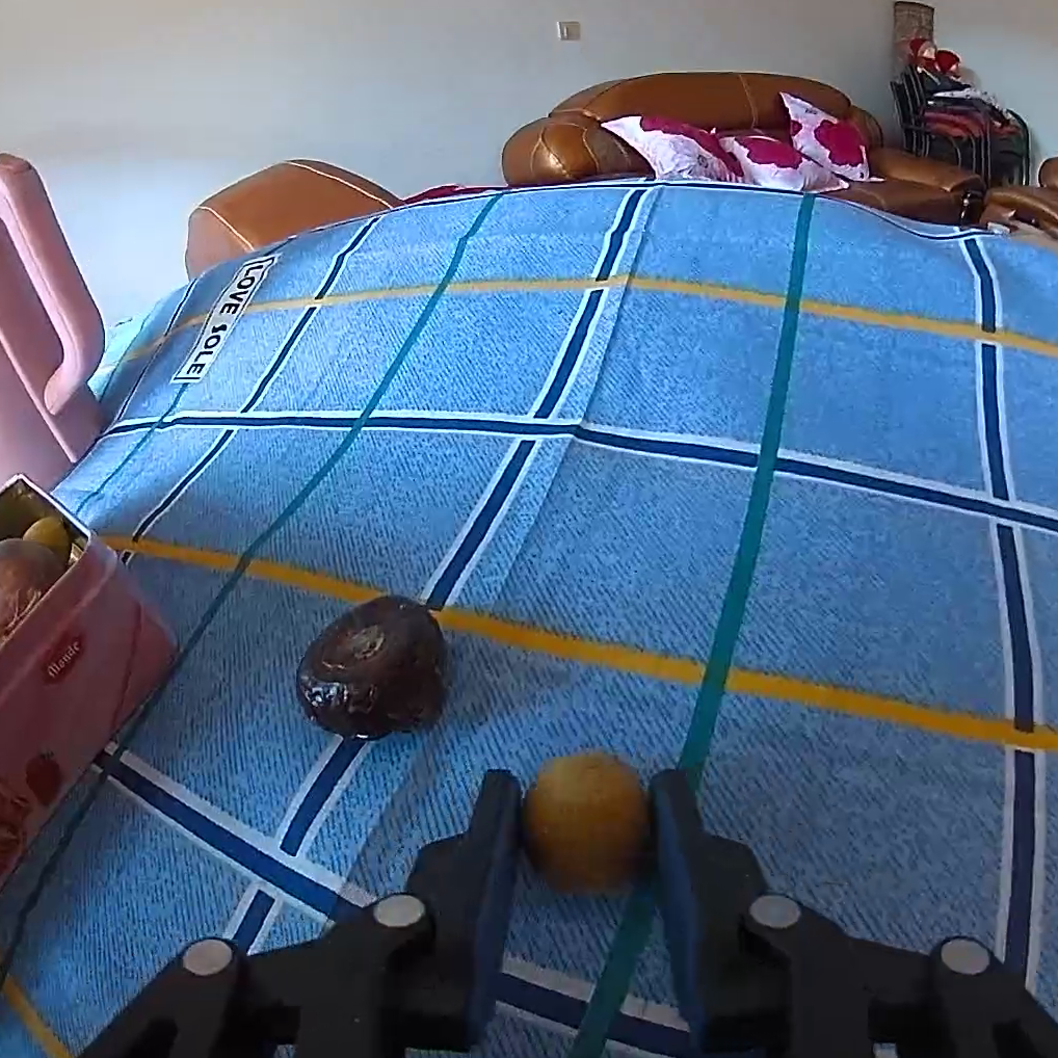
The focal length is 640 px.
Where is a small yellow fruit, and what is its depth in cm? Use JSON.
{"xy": [584, 807], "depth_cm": 10.9}
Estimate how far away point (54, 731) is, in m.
0.129
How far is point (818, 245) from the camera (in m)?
0.214
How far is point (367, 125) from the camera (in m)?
1.623
